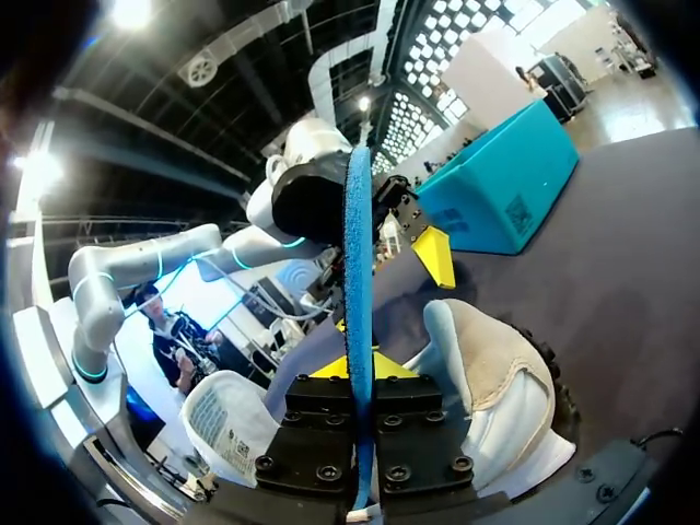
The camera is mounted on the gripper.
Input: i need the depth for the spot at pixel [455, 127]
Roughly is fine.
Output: 5.1 m
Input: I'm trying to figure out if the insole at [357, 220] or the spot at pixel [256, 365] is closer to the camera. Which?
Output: The insole at [357, 220]
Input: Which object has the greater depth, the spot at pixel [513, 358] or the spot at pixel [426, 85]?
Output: The spot at pixel [426, 85]
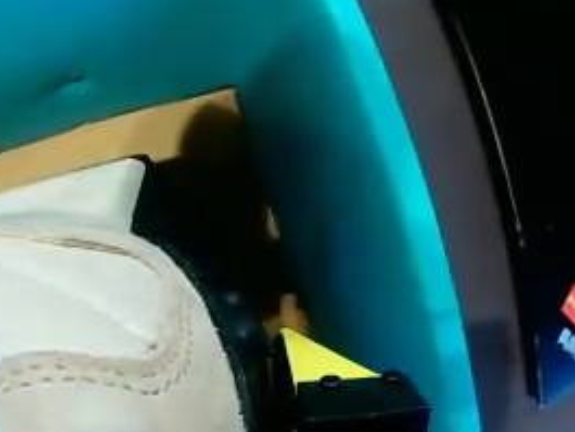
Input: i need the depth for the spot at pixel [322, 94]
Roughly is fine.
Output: 0.1 m
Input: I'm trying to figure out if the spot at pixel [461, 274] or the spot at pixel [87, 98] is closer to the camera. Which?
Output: The spot at pixel [87, 98]
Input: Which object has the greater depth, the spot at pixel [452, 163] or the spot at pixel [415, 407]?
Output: The spot at pixel [452, 163]
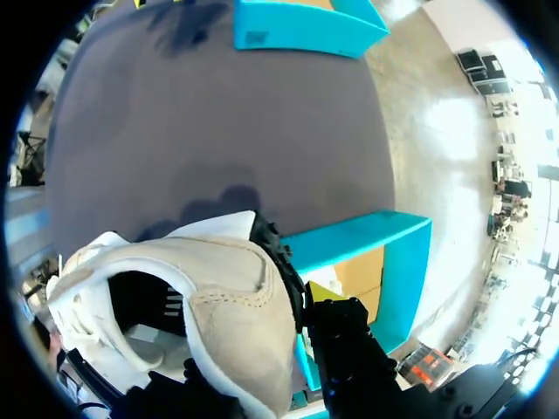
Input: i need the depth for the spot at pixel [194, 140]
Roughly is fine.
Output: 0.3 m
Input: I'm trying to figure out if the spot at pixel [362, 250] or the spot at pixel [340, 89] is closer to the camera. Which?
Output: The spot at pixel [362, 250]
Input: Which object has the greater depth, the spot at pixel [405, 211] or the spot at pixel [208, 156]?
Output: The spot at pixel [405, 211]
